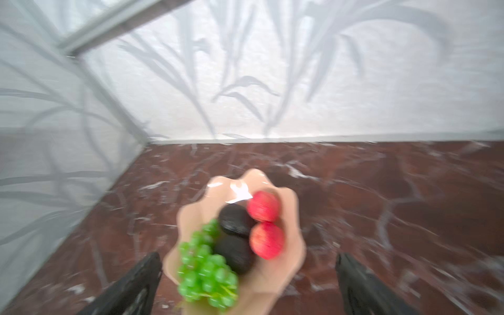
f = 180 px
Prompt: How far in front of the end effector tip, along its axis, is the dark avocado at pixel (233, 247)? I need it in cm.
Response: I'd say 14.5 cm.

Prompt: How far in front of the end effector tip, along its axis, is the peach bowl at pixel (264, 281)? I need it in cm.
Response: I'd say 10.8 cm.

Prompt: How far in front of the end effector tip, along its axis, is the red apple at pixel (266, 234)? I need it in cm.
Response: I'd say 14.8 cm.

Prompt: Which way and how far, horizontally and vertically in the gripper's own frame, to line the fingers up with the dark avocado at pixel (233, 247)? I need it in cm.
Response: The gripper should go 2.4 cm left and 17.6 cm down.

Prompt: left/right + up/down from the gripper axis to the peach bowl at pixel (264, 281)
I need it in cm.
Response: To center the peach bowl at pixel (264, 281) on the tool axis, the gripper moves 2.7 cm right and 20.2 cm down.

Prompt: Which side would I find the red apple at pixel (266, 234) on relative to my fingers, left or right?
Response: Going by the photo, right.

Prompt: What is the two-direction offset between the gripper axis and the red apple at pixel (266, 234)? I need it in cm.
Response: The sideways and vertical offset from the gripper's axis to the red apple at pixel (266, 234) is 3.1 cm right and 14.9 cm down.

